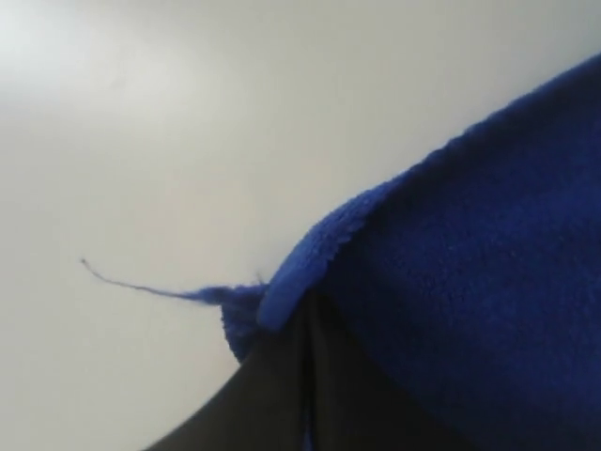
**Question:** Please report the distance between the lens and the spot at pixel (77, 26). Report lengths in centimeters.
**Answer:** 15.9 centimeters

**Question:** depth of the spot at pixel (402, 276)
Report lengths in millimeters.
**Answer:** 113 millimeters

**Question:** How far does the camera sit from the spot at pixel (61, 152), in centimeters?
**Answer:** 16.2 centimeters

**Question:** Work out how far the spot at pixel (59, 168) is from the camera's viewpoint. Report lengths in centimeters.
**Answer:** 16.2 centimeters

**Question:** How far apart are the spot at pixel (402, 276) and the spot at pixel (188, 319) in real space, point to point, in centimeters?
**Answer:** 6.9 centimeters

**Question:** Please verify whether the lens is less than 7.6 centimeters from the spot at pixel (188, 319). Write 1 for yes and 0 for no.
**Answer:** 0

